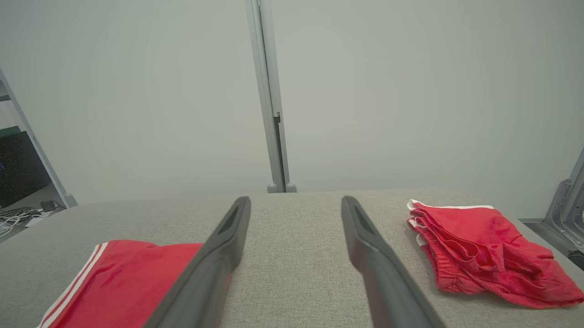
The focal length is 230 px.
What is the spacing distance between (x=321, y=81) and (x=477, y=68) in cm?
44.8

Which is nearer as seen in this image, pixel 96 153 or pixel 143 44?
pixel 143 44

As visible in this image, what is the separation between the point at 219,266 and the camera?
2.87 inches

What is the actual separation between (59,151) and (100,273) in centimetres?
100.8

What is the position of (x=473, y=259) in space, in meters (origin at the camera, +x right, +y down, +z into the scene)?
(0.192, 0.082, 0.228)

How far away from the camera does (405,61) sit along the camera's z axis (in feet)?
2.104

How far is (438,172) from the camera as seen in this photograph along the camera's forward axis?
30.17 inches

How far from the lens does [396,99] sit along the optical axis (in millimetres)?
687

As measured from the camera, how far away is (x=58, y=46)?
0.741 metres

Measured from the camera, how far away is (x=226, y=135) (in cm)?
81.4

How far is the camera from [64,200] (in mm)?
1011

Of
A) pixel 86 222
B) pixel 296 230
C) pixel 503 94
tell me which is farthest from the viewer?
pixel 503 94

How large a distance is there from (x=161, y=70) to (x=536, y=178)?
1322 mm

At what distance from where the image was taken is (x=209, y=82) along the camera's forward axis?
0.741m

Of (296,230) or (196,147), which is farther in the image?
(196,147)

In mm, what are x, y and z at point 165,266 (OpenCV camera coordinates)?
(-164, 112, 294)

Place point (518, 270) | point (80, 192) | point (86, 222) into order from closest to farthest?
point (518, 270) → point (86, 222) → point (80, 192)

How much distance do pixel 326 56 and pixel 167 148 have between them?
66.2cm

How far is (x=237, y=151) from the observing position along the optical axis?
0.833 metres

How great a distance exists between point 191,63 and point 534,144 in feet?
3.722

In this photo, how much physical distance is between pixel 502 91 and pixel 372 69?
390 mm

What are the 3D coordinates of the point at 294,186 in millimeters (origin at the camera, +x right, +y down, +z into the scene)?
(16, 17, 865)

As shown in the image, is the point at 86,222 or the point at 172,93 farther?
the point at 172,93
